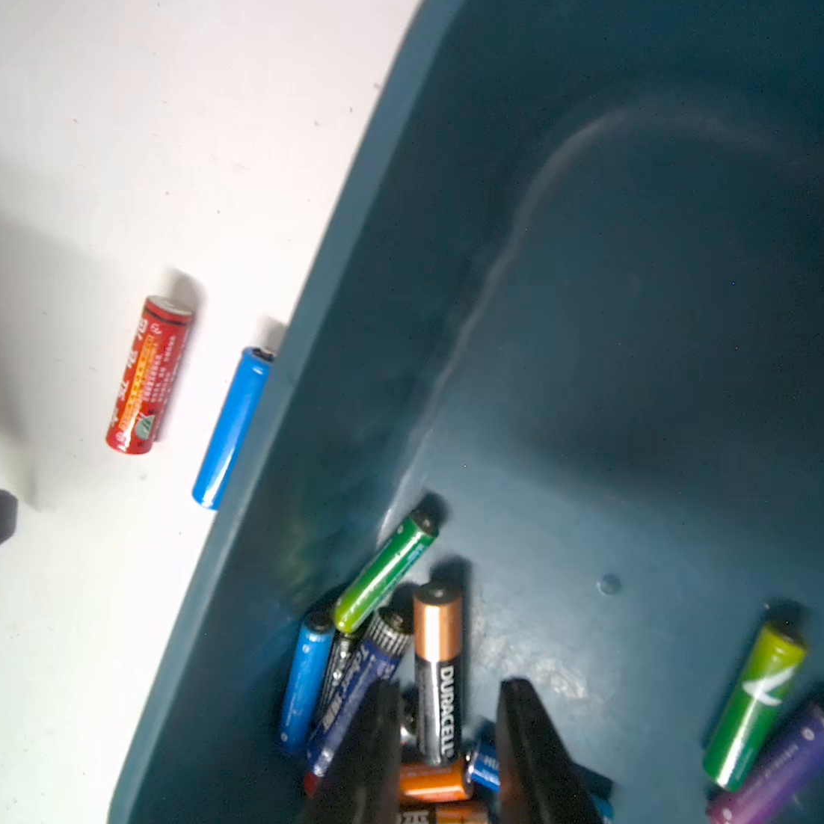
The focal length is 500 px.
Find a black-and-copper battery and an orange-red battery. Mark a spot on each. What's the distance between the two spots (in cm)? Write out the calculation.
Black-and-copper battery: pixel (438, 596), depth ~ 14.5 cm
Orange-red battery: pixel (164, 324), depth ~ 15.5 cm
Difference in the image plane ~ 11.3 cm
Depth difference = 15.5 - 14.5 = 1.0 cm
Distance = sqrt(difference in the image plane**2 + depth difference**2) = sqrt(11.3**2 + 1.0**2) = 11.3 cm
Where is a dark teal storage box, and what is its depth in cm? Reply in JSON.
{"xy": [727, 306], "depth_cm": 12.3}
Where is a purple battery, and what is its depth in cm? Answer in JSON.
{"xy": [792, 761], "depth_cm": 13.1}
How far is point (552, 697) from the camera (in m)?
0.15
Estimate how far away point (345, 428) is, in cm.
11.2
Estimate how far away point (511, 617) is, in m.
0.15
